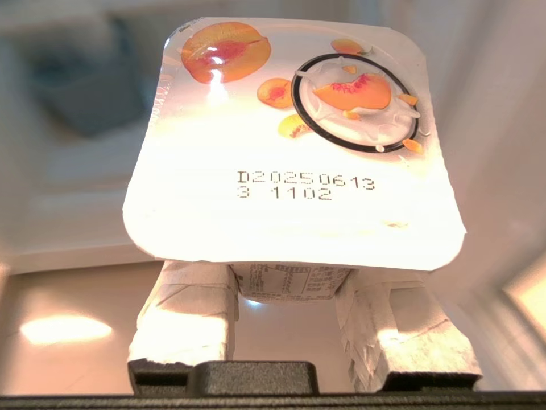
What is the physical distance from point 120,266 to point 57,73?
18.4 centimetres

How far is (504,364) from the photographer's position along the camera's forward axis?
0.289 meters

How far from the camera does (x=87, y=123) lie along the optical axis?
0.350m

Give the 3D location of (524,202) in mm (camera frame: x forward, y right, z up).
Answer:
(352, 228, 2)

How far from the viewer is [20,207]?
1.010ft

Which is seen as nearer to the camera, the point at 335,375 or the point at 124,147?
the point at 335,375

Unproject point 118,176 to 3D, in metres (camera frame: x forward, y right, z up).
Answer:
(0.351, -0.150, 0.027)

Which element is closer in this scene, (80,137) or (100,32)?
(100,32)

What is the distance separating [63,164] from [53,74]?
3.43 inches

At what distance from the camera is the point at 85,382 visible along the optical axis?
0.300 meters

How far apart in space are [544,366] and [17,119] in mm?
462

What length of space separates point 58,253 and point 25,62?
0.540 feet

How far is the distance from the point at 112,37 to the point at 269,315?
0.890 ft

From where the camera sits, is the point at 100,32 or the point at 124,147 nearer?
the point at 100,32

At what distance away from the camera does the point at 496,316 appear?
12.14 inches

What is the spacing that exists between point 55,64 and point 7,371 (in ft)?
0.890

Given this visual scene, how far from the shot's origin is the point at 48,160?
34.2 centimetres

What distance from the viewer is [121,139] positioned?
372mm

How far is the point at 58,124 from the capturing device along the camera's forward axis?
0.353 metres

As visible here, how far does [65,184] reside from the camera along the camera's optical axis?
348 millimetres

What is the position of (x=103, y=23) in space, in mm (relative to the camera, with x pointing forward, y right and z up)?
(292, -138, 147)
